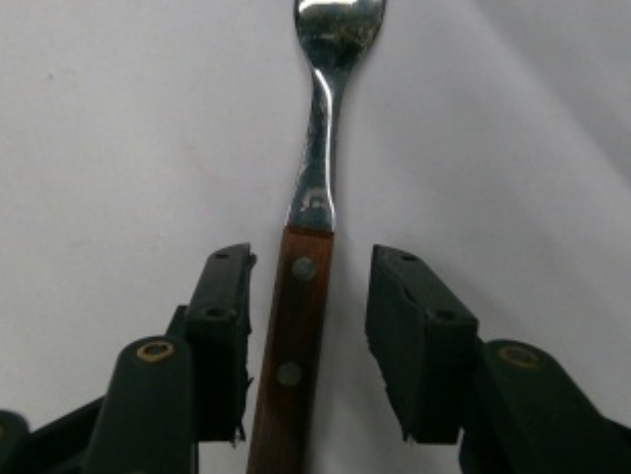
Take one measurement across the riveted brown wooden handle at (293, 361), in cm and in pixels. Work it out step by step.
True span ≈ 1.1 cm
Opposite edges: (265, 358), (315, 365)
Span in pixels = √((315 − 265)² + (365 − 358)²) = 50 px
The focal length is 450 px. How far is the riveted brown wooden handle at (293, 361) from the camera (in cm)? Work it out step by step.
Distance = focal length × true span ÷ span in pixels = 450 × 1.1 ÷ 50 = 9.9 cm
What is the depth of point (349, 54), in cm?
11.6
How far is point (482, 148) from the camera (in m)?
0.116
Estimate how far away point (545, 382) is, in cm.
6.0
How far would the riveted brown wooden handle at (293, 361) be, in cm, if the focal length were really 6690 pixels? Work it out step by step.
Distance = focal length × true span ÷ span in pixels = 6690 × 1.1 ÷ 50 = 147.2 cm
